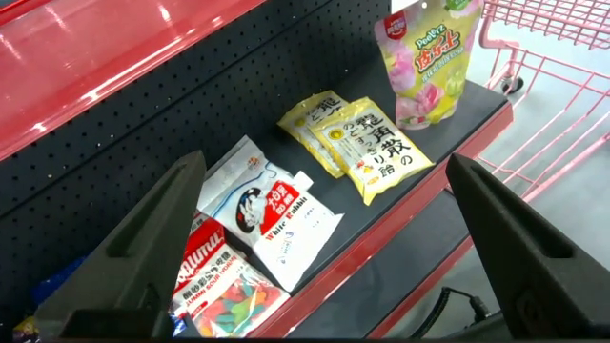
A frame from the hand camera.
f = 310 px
### Point [307, 259] or point [46, 39]: which one is nearer the camera?
Point [46, 39], by the look of it.

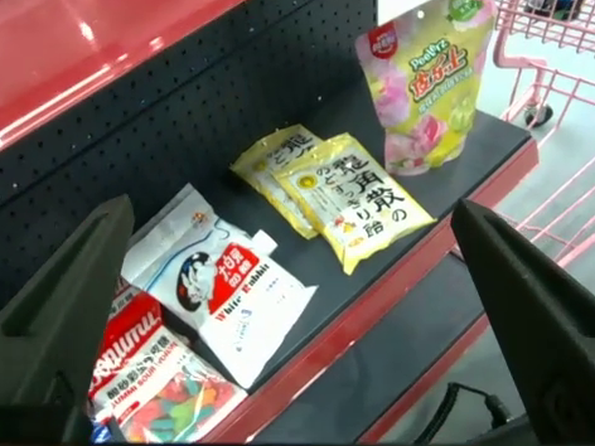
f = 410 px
### Point [151, 426] or point [400, 111]: which one is nearer the camera?
Point [151, 426], by the look of it.

